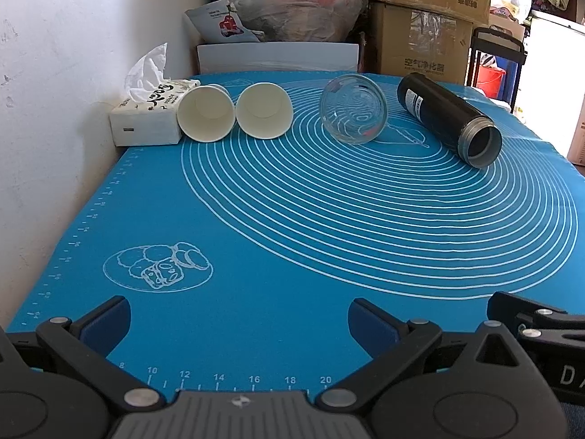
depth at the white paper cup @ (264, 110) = 0.386 meters
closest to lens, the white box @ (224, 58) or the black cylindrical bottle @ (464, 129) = the black cylindrical bottle
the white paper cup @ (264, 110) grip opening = 0.068 meters
